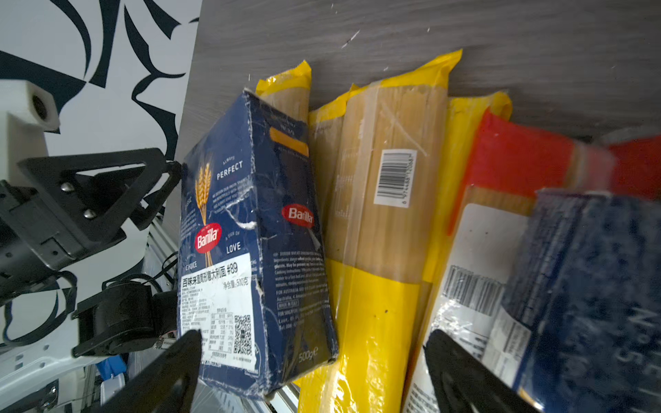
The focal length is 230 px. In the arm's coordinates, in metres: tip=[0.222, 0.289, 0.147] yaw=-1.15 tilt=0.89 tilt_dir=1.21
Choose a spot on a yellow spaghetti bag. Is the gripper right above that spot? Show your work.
Yellow spaghetti bag: at (283, 91)
Spot straight below the gripper: (394, 298)
Offset right in the image ~ -0.115 m
Offset up in the image ~ 0.186 m
Image right, in the arm's axes = (cos(yaw), sin(yaw)) = (cos(-1.15), sin(-1.15)) = (0.408, -0.913)
Image up, in the arm's axes = (-sin(yaw), cos(yaw)) = (0.913, 0.408)
Move = offset right * image right + offset up * image up = -0.115 * (0.408, -0.913) + 0.186 * (0.913, 0.408) = (0.123, 0.181) m
Target = tip + move = (0.222, 0.289) + (0.123, 0.181) = (0.345, 0.470) m
Distance to move = sqrt(0.123**2 + 0.181**2) = 0.219 m
Lined up (within 0.02 m)? 0.219 >= 0.02, so no
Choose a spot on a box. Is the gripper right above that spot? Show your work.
Box: at (253, 287)
Spot straight below the gripper: (394, 298)
Offset right in the image ~ -0.063 m
Offset up in the image ~ 0.009 m
Image right, in the arm's axes = (cos(yaw), sin(yaw)) = (cos(-1.15), sin(-1.15)) = (0.408, -0.913)
Image up, in the arm's axes = (-sin(yaw), cos(yaw)) = (0.913, 0.408)
Move = offset right * image right + offset up * image up = -0.063 * (0.408, -0.913) + 0.009 * (0.913, 0.408) = (-0.017, 0.061) m
Target = tip + move = (0.222, 0.289) + (-0.017, 0.061) = (0.205, 0.350) m
Distance to move = sqrt((-0.017)**2 + 0.061**2) = 0.063 m
Lined up (within 0.02 m)? 0.063 >= 0.02, so no
